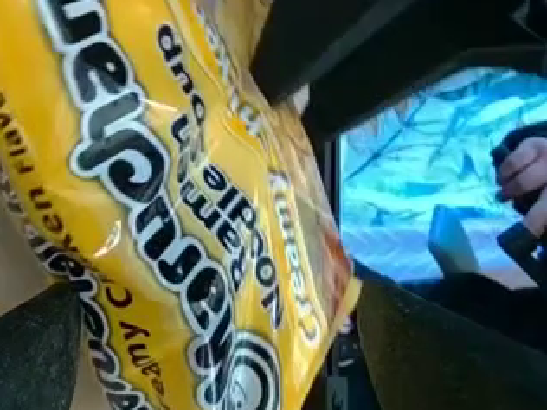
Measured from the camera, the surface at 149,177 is 9.7cm away.
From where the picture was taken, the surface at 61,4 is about 8.5cm away.
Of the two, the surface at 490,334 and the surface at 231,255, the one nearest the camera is the surface at 490,334.
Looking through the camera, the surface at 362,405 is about 22.9cm away.
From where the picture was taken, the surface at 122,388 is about 10.4cm away.
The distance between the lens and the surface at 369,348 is 10.7cm.
